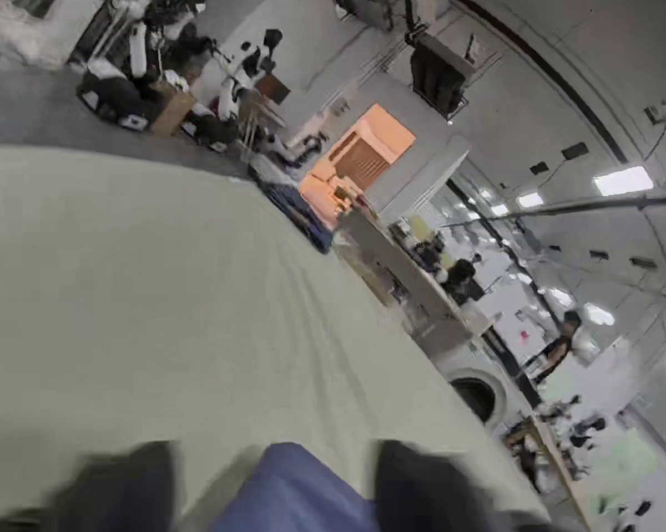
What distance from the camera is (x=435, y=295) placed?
1.569 m

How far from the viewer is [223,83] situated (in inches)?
120.97

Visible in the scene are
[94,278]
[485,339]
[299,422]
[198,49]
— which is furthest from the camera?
[198,49]

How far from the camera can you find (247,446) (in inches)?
9.37

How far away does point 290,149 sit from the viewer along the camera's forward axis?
142.99 inches

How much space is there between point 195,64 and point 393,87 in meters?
4.024

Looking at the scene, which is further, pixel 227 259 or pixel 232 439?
pixel 227 259

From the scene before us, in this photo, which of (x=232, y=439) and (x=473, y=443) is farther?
(x=473, y=443)

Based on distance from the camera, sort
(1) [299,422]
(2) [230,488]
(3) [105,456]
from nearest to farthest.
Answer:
1. (3) [105,456]
2. (2) [230,488]
3. (1) [299,422]

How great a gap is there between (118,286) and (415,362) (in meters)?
0.842

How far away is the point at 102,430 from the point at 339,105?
670.5 centimetres

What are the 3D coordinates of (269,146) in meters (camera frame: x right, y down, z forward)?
(-0.726, -1.481, 3.669)

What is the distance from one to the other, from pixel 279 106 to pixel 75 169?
20.170ft

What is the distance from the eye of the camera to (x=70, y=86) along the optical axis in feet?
6.047

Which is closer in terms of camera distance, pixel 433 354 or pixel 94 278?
pixel 94 278

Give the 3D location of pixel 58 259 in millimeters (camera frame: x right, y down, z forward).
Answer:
(-243, -14, 211)

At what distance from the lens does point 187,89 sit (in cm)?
242.2

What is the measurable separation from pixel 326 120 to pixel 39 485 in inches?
267.19

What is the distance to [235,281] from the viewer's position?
42.9cm

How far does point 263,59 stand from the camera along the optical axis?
9.782ft

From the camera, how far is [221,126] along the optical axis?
3.125 meters

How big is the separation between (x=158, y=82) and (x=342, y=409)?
2.776m

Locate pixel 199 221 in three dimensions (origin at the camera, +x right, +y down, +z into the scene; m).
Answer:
(-0.211, -0.076, 0.474)
